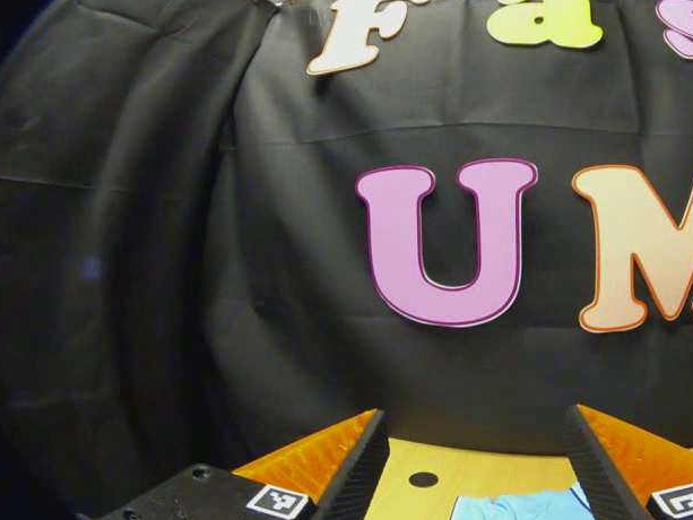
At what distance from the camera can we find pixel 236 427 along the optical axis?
2.740 feet

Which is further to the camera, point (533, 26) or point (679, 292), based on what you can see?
point (533, 26)

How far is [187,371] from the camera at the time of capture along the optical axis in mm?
777

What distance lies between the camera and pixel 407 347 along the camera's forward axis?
2.025 ft

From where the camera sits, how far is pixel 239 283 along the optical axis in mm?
804

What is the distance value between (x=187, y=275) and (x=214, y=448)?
0.504 m

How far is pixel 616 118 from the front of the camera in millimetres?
415

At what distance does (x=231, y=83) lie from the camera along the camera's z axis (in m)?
0.806

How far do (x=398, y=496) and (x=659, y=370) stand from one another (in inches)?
20.02

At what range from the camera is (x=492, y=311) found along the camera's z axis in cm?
53.3

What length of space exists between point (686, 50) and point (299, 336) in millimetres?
1006

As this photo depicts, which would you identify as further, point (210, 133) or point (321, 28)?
point (210, 133)

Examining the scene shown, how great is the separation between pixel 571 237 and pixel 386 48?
55.3 centimetres

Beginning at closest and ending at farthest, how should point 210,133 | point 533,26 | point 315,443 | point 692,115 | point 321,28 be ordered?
1. point 315,443
2. point 692,115
3. point 533,26
4. point 321,28
5. point 210,133

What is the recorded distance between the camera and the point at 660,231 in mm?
391

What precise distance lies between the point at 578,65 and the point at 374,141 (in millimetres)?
399

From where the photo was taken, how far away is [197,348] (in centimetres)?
81.5

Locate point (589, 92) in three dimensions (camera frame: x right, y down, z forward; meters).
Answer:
(0.369, -0.327, 0.434)

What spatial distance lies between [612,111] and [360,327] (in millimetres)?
620

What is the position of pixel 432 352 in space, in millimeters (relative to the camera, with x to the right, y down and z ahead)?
(142, 182, 595)

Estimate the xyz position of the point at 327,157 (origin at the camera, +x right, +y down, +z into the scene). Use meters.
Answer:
(-0.047, -0.220, 0.678)

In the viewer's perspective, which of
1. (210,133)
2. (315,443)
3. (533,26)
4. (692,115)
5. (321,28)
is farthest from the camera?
(210,133)

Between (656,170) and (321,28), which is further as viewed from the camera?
(321,28)
